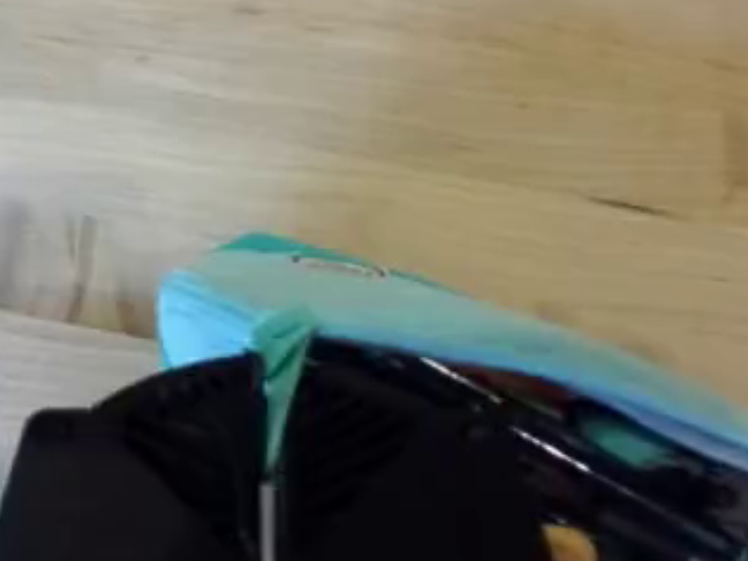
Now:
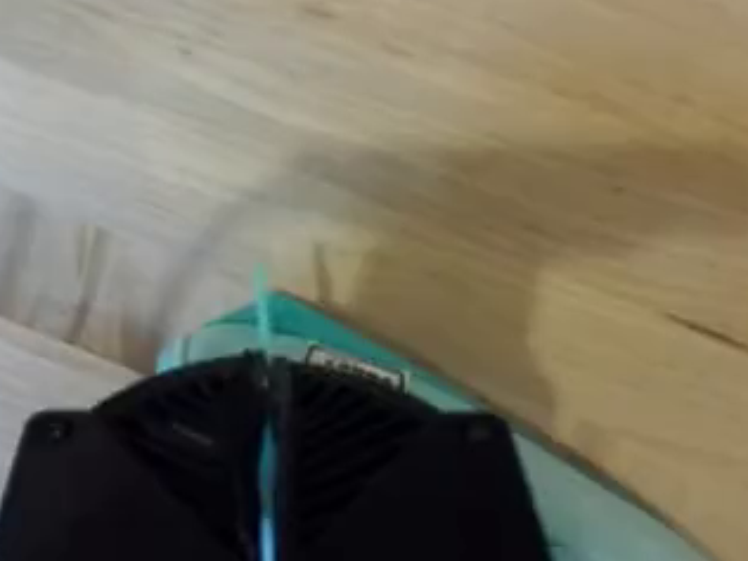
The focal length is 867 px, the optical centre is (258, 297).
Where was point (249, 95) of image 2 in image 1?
[201, 84]
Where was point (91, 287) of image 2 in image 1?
[84, 269]
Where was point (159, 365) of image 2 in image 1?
[156, 326]
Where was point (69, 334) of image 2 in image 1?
[69, 315]
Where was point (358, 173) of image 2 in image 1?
[304, 130]
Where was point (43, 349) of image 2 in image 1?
[46, 332]
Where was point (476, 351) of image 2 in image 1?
[437, 259]
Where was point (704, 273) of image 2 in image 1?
[611, 159]
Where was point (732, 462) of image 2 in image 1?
[680, 313]
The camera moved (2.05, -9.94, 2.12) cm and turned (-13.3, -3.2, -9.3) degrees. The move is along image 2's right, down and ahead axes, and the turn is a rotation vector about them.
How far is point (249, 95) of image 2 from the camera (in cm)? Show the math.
Match in image 1: (201, 84)
Lens distortion: small
Corrected for the turn = (201, 84) rotated by (13.3, 3.2, 9.3) degrees = (302, -149)
Disparity in y = -149 - 95 = -244 px
Pixels from centre = -149 - 297 = -446 px
Depth = (focal length · move down - pixels from centre · move ahead) / disparity = (867 · (-9.94) - (-446) · 2.12) / (-244) = (-8617.98 - (-945.52)) / (-244) = -7672.46 / (-244) = 31.4 cm
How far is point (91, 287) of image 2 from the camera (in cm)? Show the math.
Match in image 1: (84, 269)
Lens distortion: small
Corrected for the turn = (84, 269) rotated by (13.3, 3.2, 9.3) degrees = (152, 39)
Disparity in y = 39 - 287 = -248 px
Pixels from centre = 39 - 297 = -258 px
Depth = (focal length · move down - pixels from centre · move ahead) / disparity = (867 · (-9.94) - (-258) · 2.12) / (-248) = (-8617.98 - (-546.96)) / (-248) = -8071.02 / (-248) = 32.5 cm
